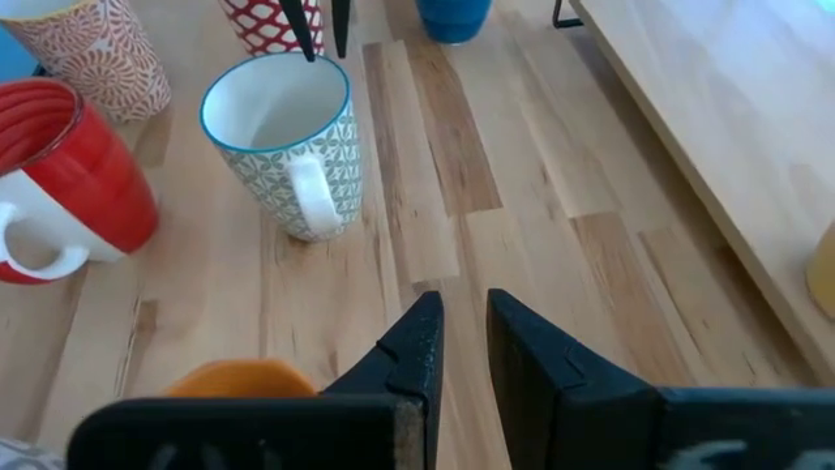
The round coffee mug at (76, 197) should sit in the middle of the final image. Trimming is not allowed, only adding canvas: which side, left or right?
left
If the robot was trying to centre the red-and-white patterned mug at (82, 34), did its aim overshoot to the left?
no
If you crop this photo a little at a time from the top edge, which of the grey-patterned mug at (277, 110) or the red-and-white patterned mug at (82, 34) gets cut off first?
the red-and-white patterned mug
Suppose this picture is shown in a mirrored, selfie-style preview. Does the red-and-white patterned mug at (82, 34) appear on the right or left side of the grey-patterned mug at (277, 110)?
right
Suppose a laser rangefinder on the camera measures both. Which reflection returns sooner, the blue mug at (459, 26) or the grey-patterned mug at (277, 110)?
the grey-patterned mug
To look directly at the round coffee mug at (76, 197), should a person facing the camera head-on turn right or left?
right
